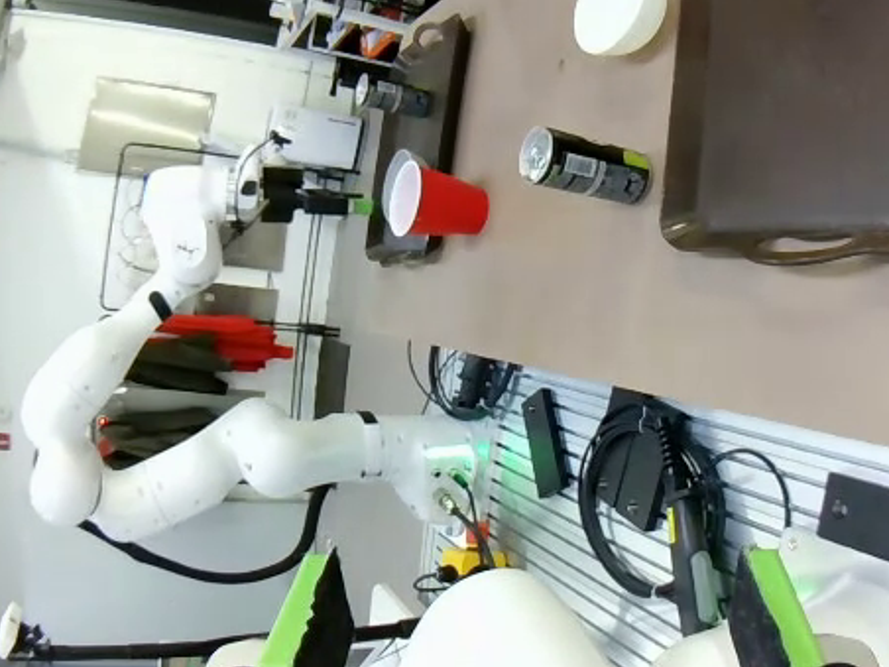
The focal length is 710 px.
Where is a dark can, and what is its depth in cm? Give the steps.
Position in the image: (557, 160)
Endpoints: (578, 194), (591, 142)
Size in the image = √((591 − 578)² + (194 − 142)²) = 54 px
True size ≈ 4.8 cm
Depth = focal length × true size / size in the image = 710 × 4.8 / 54 = 63.1 cm
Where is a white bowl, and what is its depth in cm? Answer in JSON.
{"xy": [620, 10], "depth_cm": 61.5}
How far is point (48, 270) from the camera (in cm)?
362.0
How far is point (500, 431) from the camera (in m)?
1.14
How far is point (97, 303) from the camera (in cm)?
379.0
